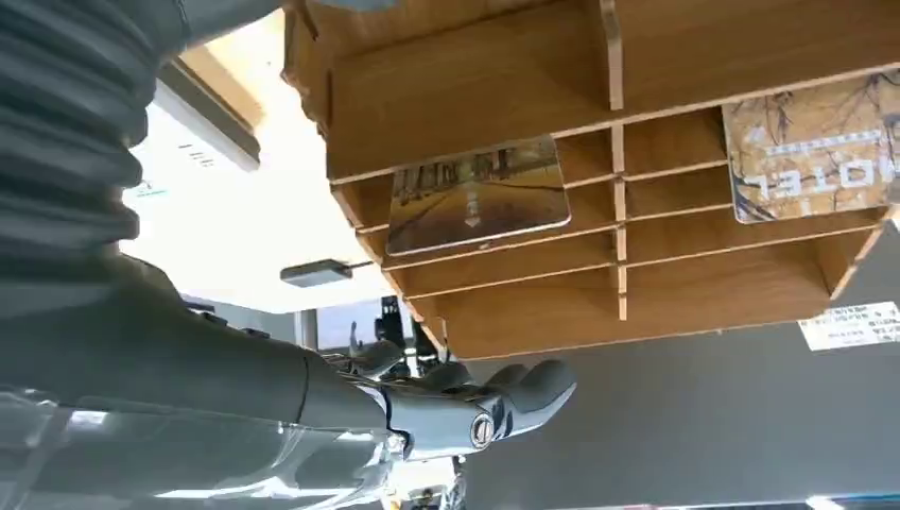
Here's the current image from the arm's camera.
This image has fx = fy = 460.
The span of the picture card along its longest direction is 0.05 m.
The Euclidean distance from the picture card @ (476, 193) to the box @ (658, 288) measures 0.15 m.
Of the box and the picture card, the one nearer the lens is the picture card.
